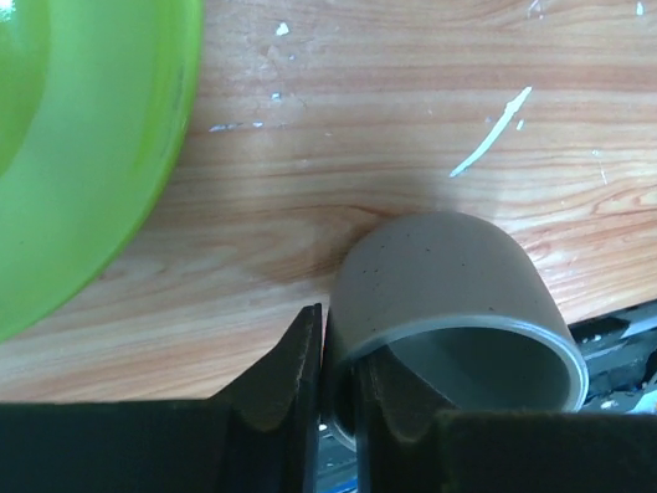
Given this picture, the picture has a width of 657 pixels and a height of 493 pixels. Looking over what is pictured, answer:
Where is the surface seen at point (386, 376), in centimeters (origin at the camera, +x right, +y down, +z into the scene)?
(1.1, 2.5, 9.4)

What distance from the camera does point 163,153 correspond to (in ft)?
0.311

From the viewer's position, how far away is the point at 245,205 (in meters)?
0.130

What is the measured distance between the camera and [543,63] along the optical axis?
14.0cm

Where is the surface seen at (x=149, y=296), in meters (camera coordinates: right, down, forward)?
(-0.050, 0.014, 0.136)

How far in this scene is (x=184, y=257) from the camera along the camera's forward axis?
132 millimetres

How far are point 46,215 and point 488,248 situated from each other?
4.20 inches

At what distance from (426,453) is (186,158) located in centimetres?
9.5

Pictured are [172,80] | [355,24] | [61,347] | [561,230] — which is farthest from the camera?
[561,230]

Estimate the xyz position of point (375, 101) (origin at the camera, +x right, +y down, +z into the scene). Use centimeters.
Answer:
(1.2, -3.8, 12.7)

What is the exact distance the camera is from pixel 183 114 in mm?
92

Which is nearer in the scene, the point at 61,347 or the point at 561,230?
the point at 61,347

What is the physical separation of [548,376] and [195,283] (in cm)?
10.2

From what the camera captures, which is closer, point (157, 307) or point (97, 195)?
point (97, 195)

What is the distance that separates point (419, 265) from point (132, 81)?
0.251 feet

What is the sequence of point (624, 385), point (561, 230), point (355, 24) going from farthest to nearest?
point (624, 385), point (561, 230), point (355, 24)

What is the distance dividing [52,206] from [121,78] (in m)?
0.031

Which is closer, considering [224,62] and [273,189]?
[224,62]

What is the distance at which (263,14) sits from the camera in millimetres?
105

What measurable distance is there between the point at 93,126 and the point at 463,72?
9.3cm

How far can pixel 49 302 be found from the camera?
0.344 feet

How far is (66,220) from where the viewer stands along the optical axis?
0.101m

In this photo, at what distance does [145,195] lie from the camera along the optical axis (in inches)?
3.88
